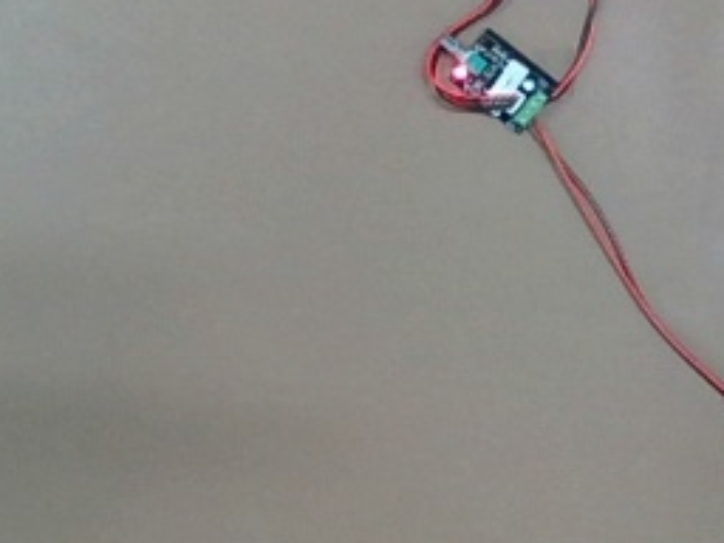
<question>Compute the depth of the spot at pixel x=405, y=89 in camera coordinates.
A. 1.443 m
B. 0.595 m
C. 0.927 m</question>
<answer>B</answer>
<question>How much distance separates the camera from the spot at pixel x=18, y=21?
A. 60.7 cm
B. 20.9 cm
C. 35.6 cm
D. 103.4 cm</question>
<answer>A</answer>
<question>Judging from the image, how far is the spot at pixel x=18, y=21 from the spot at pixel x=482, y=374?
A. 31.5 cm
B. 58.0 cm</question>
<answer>A</answer>
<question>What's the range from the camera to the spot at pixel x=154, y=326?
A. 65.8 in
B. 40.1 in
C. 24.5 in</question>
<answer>C</answer>
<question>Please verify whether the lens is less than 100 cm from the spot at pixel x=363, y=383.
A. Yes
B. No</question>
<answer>A</answer>
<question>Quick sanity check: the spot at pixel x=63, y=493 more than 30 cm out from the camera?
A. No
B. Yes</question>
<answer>B</answer>
